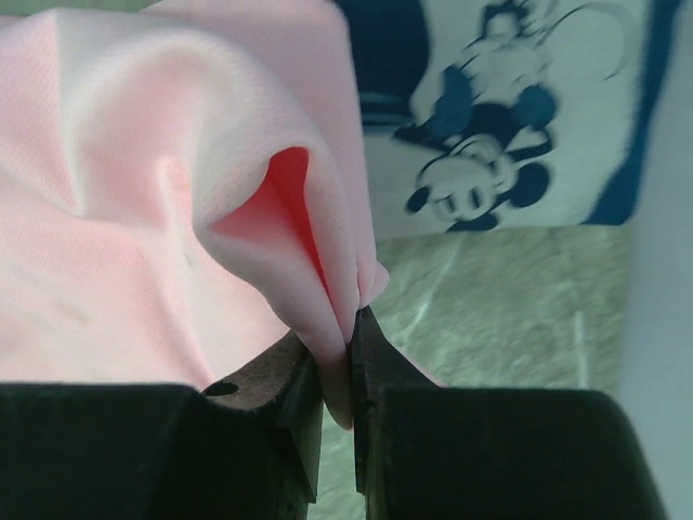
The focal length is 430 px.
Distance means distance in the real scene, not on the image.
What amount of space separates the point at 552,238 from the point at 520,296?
44 mm

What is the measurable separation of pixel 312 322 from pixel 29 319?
14.6 cm

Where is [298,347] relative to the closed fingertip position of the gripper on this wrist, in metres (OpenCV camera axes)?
(-0.008, 0.003, -0.048)

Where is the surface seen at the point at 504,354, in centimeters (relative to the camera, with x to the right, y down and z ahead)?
(10.9, 7.1, 31.1)

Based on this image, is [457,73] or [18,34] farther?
[457,73]

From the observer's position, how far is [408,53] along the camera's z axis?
0.181 metres

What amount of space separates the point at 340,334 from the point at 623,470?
3.29 inches

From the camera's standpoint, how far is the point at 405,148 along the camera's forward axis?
19.2 cm

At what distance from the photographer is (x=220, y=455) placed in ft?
0.127

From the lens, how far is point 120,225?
16.9cm

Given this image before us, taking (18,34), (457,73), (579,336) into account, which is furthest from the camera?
(579,336)

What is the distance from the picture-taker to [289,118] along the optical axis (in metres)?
0.108

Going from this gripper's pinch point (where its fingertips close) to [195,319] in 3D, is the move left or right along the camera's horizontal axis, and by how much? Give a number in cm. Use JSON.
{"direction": "left", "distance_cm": 6.7}

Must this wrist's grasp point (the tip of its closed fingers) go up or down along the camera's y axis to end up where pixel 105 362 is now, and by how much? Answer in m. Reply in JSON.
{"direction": "down", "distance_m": 0.031}

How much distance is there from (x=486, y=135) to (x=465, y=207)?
35 mm

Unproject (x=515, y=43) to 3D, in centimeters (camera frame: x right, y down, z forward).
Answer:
(7.2, -9.6, 19.0)

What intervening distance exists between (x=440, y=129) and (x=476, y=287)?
12.4 centimetres

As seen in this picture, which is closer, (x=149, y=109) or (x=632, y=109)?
(x=149, y=109)

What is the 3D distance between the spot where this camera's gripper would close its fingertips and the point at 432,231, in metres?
0.091

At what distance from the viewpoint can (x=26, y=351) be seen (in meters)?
0.189

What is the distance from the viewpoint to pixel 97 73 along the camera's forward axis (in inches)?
4.96

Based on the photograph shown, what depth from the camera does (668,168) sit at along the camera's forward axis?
281 mm

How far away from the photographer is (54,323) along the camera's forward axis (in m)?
0.185

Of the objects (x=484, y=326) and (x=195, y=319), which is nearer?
(x=195, y=319)

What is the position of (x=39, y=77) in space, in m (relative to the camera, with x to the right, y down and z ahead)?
(-0.098, -0.056, 0.131)

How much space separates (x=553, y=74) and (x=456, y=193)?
0.071 meters

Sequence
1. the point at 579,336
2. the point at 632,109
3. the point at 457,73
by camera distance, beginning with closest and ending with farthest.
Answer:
the point at 457,73
the point at 632,109
the point at 579,336
